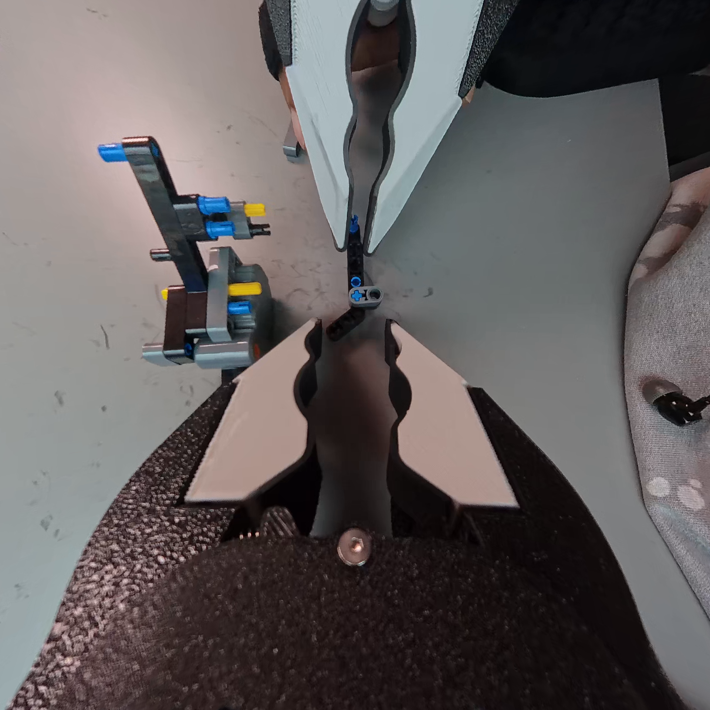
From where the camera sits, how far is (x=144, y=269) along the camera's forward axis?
0.538 ft

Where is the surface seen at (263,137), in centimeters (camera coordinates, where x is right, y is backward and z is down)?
(-5.7, -18.5, -13.5)

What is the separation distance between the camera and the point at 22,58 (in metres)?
0.197

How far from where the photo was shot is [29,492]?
0.137m

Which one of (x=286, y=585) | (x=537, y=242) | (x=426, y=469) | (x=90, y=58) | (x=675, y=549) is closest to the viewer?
(x=286, y=585)

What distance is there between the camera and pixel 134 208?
6.80 inches

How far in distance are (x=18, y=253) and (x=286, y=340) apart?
0.571ft

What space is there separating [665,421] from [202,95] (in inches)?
12.37

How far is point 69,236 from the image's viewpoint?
168mm

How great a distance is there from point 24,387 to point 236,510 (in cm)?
16.6

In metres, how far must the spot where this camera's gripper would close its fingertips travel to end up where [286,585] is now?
0.118

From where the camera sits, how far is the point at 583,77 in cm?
18.6

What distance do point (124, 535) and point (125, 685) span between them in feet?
0.081

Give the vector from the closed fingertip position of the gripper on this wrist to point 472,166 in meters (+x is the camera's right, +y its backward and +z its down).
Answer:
(0.071, -0.029, -0.101)

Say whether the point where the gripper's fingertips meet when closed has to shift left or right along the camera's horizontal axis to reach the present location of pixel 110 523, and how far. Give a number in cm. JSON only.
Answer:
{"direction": "left", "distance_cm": 4.8}

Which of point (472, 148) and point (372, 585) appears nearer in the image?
point (372, 585)

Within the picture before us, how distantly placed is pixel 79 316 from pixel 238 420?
142 millimetres

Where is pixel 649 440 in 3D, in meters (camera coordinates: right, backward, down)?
(0.134, -0.136, 0.039)

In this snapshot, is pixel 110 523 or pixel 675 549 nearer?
pixel 110 523

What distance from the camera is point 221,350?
11.9cm

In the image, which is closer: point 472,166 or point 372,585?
point 372,585

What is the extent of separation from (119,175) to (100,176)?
0.012 m

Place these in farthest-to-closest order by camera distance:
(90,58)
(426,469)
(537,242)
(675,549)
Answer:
(90,58) > (537,242) > (675,549) > (426,469)

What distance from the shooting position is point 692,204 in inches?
6.44

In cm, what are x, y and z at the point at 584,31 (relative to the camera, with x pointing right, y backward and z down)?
(13.7, -17.8, -19.4)

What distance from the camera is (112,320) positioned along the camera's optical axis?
157 mm

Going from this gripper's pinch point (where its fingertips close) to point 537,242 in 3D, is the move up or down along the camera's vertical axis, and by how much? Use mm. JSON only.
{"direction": "up", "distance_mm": 50}
